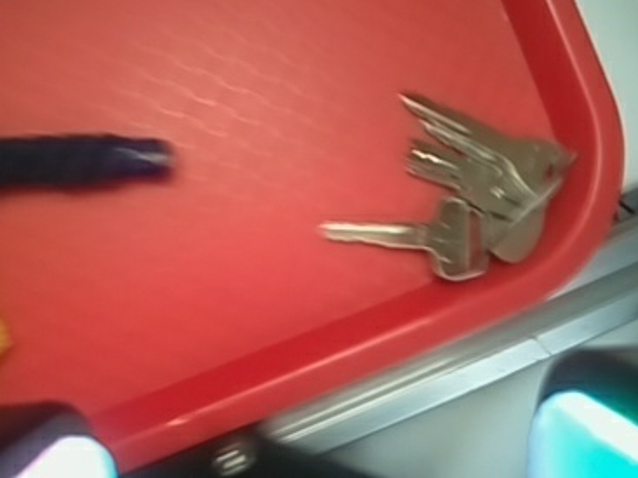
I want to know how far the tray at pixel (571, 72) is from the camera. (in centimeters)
19.2 cm.
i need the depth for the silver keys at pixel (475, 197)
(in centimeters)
20.0 cm from the camera.
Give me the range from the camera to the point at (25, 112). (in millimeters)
The depth is 200 mm.
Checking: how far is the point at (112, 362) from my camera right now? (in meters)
It's 0.199 m away.
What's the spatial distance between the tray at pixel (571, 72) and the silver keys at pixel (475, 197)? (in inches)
About 2.1 in.
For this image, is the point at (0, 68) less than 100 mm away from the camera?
no
